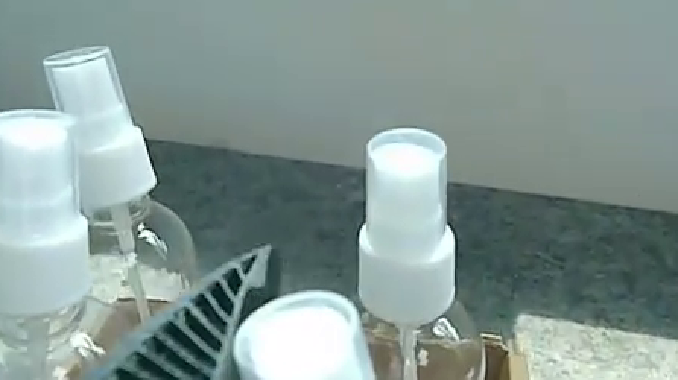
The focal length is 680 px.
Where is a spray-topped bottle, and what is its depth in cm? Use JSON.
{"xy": [140, 247], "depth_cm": 19.6}
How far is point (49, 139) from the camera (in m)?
0.143
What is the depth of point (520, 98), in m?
0.368
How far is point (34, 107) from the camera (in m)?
0.455
